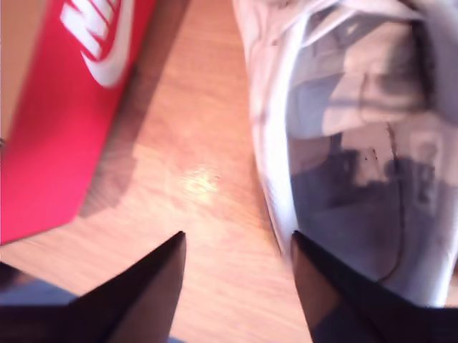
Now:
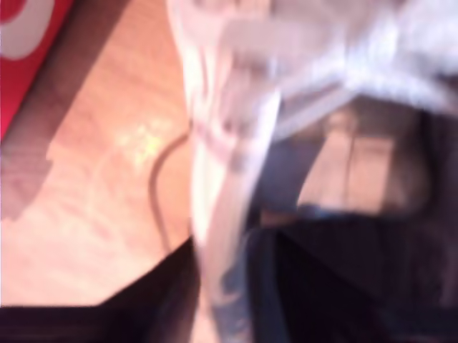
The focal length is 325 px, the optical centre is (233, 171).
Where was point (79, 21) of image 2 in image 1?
[145, 56]
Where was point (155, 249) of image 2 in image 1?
[219, 211]
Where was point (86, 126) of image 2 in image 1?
[158, 128]
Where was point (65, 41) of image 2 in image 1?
[138, 72]
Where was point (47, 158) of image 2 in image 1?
[133, 157]
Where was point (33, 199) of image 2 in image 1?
[127, 189]
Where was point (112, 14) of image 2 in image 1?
[167, 47]
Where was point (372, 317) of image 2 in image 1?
on the gripper
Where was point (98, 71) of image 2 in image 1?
[162, 88]
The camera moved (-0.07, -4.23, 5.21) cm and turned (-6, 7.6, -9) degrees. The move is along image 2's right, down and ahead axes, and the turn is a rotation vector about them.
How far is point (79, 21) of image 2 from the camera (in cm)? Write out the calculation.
Same point in image 1: (145, 56)
Lens distortion: small
Corrected for the turn = (145, 56) rotated by (6, -7.6, 9) degrees = (115, -7)
Shift in x = 115 - 79 = 36 px
Pixels from centre = 115 - 233 = -118 px
Depth = (focal length * move right - pixels from centre * move ahead) / shift = (325 * (-0.07) - (-118) * 5.21) / 36 = (-22.75 - (-614.78)) / 36 = 592.03 / 36 = 16.4 cm
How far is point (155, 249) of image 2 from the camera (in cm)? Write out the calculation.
Same point in image 1: (219, 211)
Lens distortion: small
Corrected for the turn = (219, 211) rotated by (6, -7.6, 9) degrees = (172, 171)
Shift in y = 171 - 249 = -78 px
Pixels from centre = 171 - 171 = 0 px
Depth = (focal length * move down - pixels from centre * move ahead) / shift = (325 * (-4.23) - 0 * 5.21) / (-78) = (-1374.75 - 0) / (-78) = -1374.75 / (-78) = 17.6 cm
